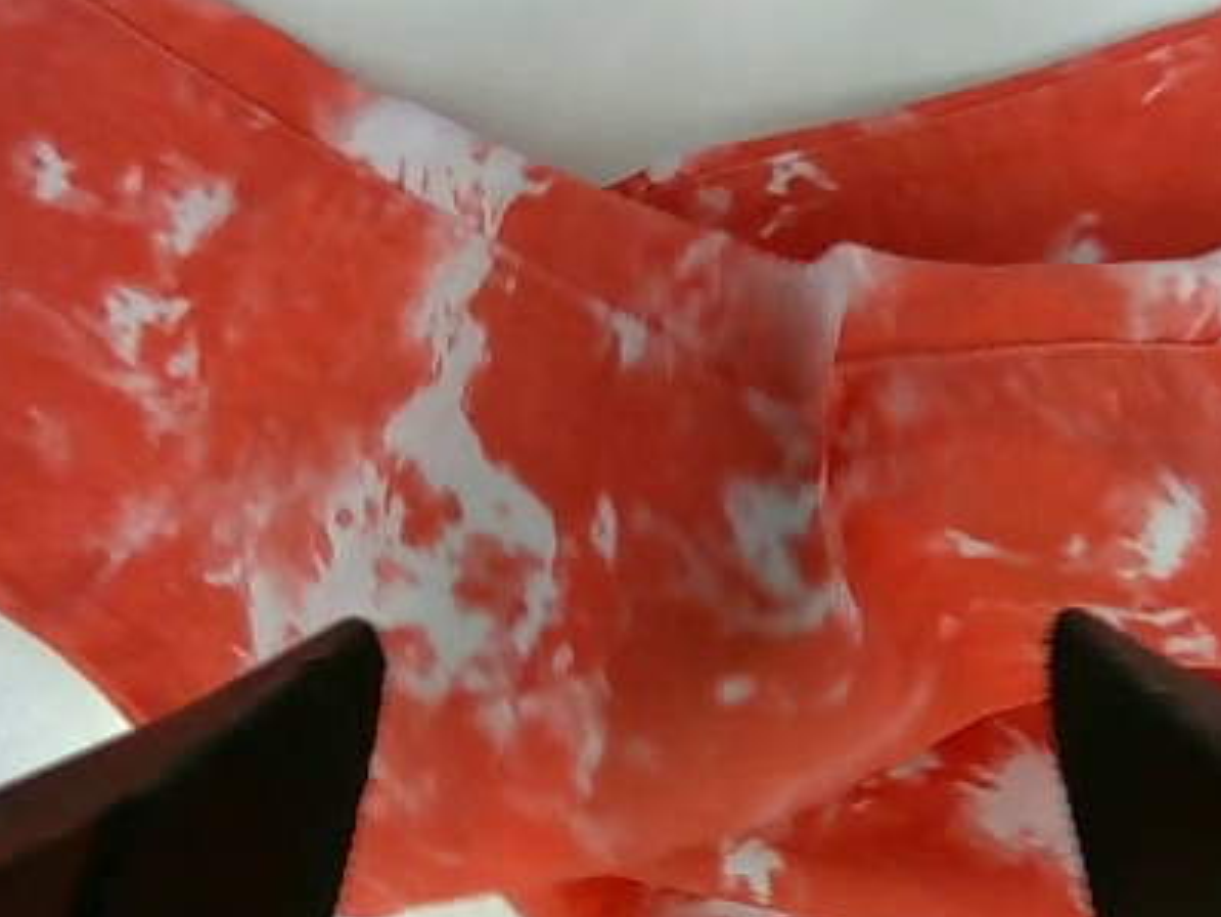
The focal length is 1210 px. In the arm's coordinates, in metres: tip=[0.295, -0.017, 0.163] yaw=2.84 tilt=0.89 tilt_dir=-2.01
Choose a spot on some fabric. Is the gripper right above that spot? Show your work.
Fabric: pixel (716, 476)
Going straight down, the gripper lands at: (635, 583)
Gap right in the image: about 0.016 m
Gap up in the image: about 0.022 m
Image right, in the arm's axes = (cos(yaw), sin(yaw)) = (cos(2.84), sin(2.84)) = (-0.955, 0.297)
Image up, in the arm's axes = (-sin(yaw), cos(yaw)) = (-0.297, -0.955)
Move = gap right * image right + gap up * image up = 0.016 * (-0.955, 0.297) + 0.022 * (-0.297, -0.955) = (-0.022, -0.016) m
Goal = tip + move = (0.295, -0.017) + (-0.022, -0.016) = (0.273, -0.033) m
Length of the move = sqrt((-0.022)^2 + (-0.016)^2) = 0.027 m
Lined up (within 0.02 m)? 0.027 >= 0.02, so no
